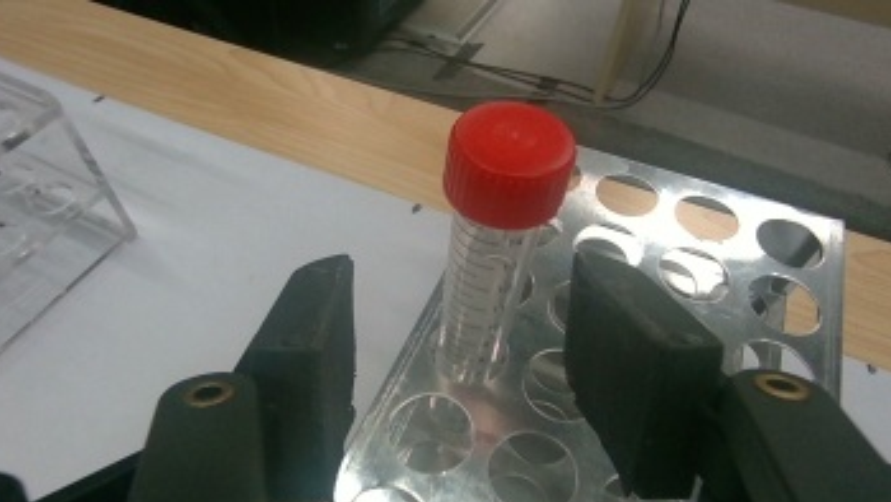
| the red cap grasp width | 2 cm. |
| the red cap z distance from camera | 9 cm. |
